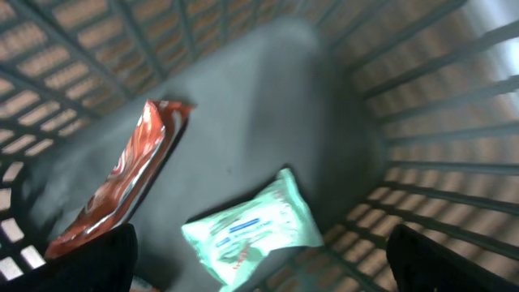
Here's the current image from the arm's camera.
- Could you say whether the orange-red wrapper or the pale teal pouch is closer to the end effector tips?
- The pale teal pouch.
